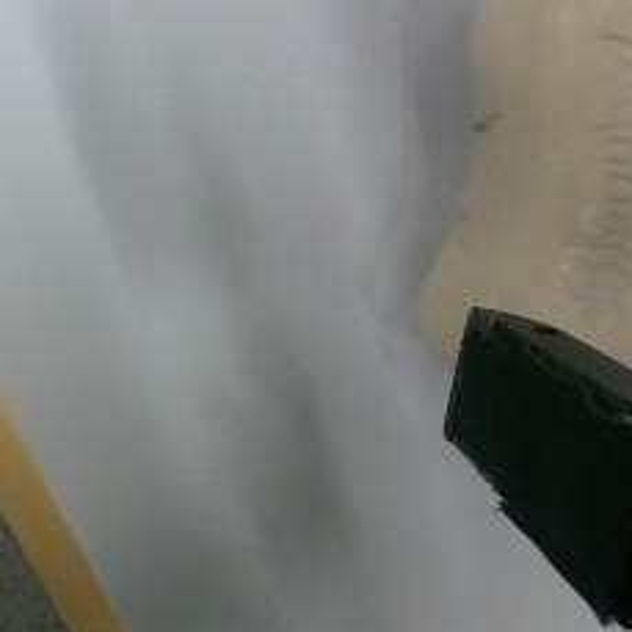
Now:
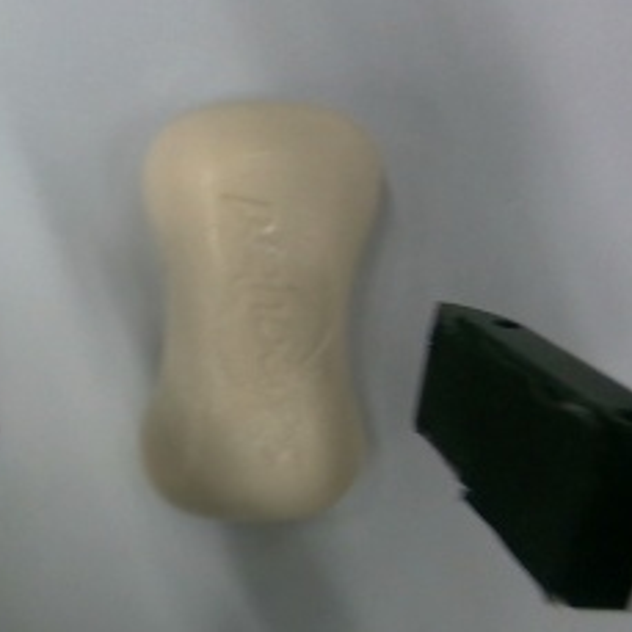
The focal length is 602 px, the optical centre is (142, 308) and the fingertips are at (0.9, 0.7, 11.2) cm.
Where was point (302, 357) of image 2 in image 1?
out of view
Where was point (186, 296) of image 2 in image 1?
[523, 148]
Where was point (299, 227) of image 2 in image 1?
out of view
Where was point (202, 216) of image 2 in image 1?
[566, 59]
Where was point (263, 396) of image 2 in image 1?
[597, 256]
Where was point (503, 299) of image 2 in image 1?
out of view
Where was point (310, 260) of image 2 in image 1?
out of view
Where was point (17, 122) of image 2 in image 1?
out of view
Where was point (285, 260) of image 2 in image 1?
out of view
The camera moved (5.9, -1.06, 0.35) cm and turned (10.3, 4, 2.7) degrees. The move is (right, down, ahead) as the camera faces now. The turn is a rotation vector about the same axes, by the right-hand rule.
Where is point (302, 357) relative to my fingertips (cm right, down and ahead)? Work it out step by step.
Match in image 1: out of view, so can't triangulate
Depth by eye ~ 12.4 cm
Right of the camera = (x - centre x) * depth / focal length = (302 - 142) * 12.4 / 602 = 3.3 cm
Down from the camera = (y - centre y) * depth / focal length = (357 - 308) * 12.4 / 602 = 1.0 cm
Offset = (right, down, depth) - fingertips = (3.3, 1.0, 12.4) - (0.9, 0.7, 11.2) = (2.4, 0.3, 1.2) cm
Is that point where the fingertips would close? maybe
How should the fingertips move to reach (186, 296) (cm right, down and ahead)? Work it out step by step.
Match in image 1: (523, 148)
Lens distortion: small
With the camera's turn undone = (523, 148) rotated by (-10.3, -4, -2.7) degrees = (451, 248)
Shift in x = 451 - 186 = 265 px
Pixels from centre = 451 - 142 = 309 px
Depth = (focal length * move right - pixels from centre * move ahead) / shift = (602 * 5.9 - 309 * 0.35) / 265 = (3551.8 - 108.15) / 265 = 3443.65 / 265 = 13.0 cm
Right of the camera = (x - centre x) * depth / focal length = (186 - 142) * 13.0 / 602 = 1.0 cm
Down from the camera = (y - centre y) * depth / focal length = (296 - 308) * 13.0 / 602 = -0.3 cm
Offset = (right, down, depth) - fingertips = (1.0, -0.3, 13.0) - (0.9, 0.7, 11.2) = (0.1, -1.0, 1.8) cm
Is that point where the fingertips would close? no
